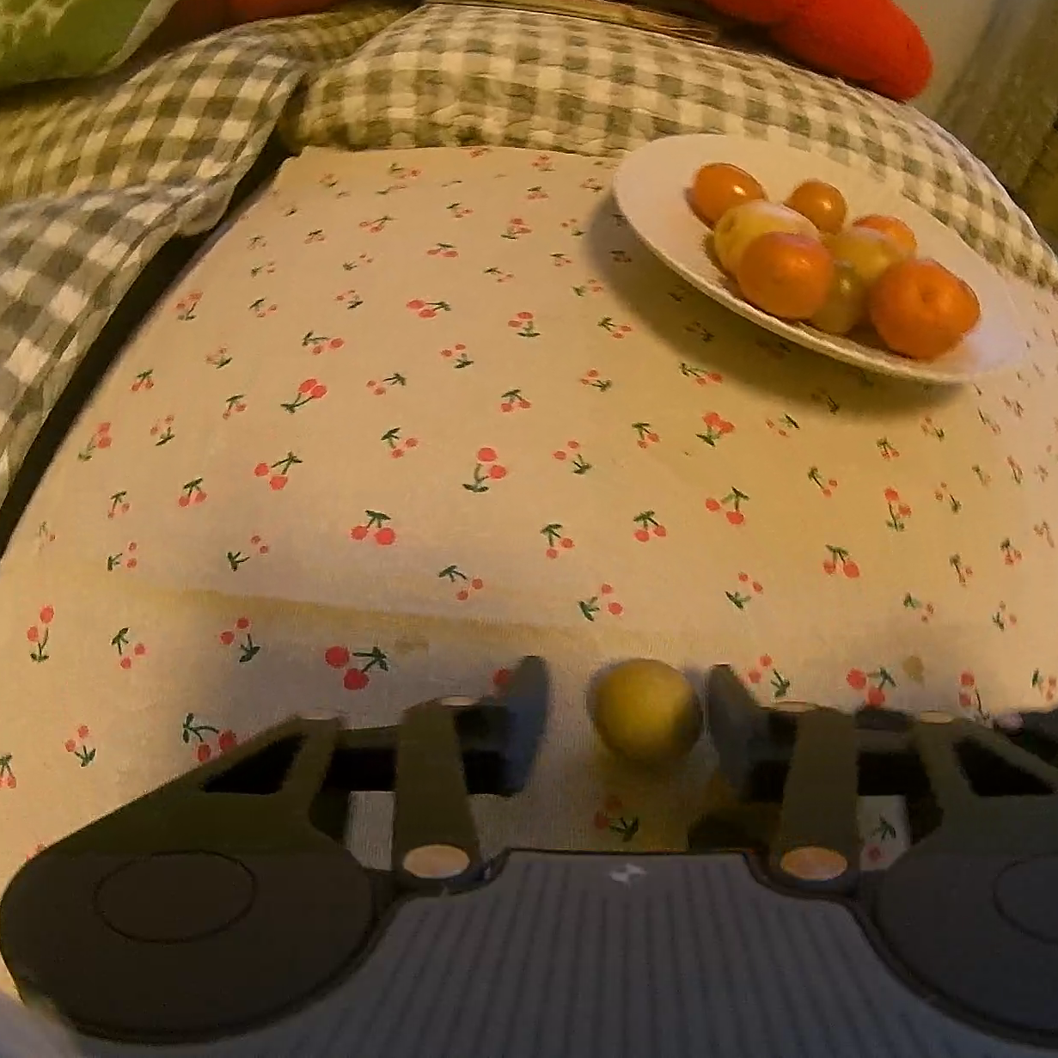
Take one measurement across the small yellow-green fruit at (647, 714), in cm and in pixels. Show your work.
Real size ≈ 2.9 cm
Endpoints: (629, 659), (666, 769)
Size in pixels = √((666 − 629)² + (769 − 659)²) = 116 px
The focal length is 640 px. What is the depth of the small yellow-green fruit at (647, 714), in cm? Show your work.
Distance = focal length × real size / size in pixels = 640 × 2.9 / 116 = 16.0 cm
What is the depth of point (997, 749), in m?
0.078
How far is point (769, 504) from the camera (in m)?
0.221
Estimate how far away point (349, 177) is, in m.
0.301
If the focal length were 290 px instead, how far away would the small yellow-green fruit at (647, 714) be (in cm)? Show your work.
Distance = focal length × real size / size in pixels = 290 × 2.9 / 116 = 7.2 cm
